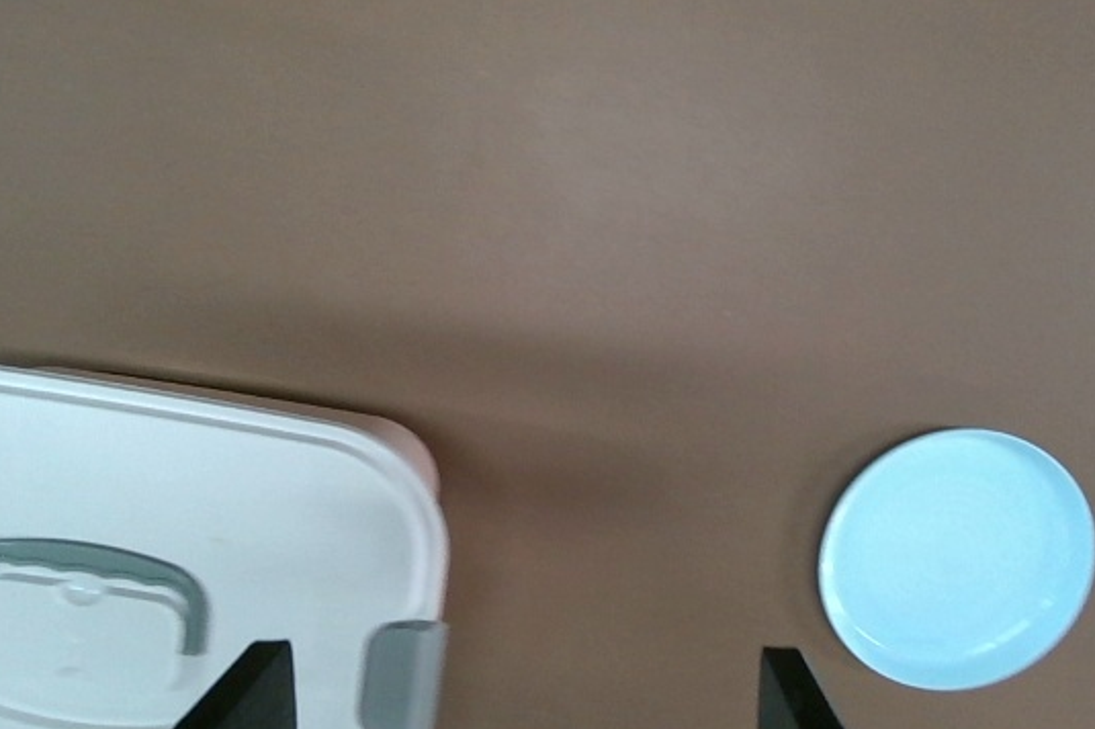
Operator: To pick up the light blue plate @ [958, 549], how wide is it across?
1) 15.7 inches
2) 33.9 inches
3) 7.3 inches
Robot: 3)
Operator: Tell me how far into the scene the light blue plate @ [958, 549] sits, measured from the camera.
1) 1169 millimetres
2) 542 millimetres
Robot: 2)
